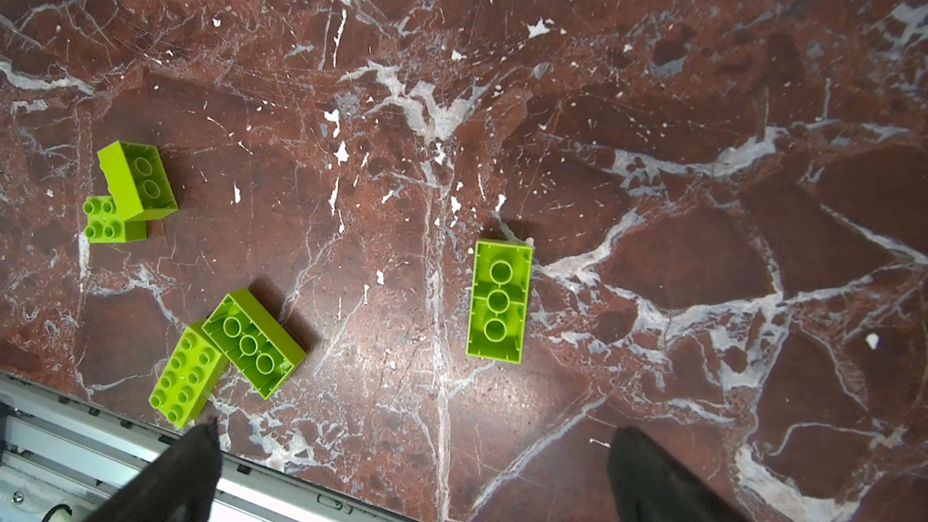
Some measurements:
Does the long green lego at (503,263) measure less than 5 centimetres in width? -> Yes.
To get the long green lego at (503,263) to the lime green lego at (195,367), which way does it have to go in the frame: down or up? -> Down.
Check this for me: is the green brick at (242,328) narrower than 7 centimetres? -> Yes.
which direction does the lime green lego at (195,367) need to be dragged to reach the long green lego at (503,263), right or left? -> Right.
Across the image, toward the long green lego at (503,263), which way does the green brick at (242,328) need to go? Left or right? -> Right.
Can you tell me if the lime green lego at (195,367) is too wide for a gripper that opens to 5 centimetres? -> No.
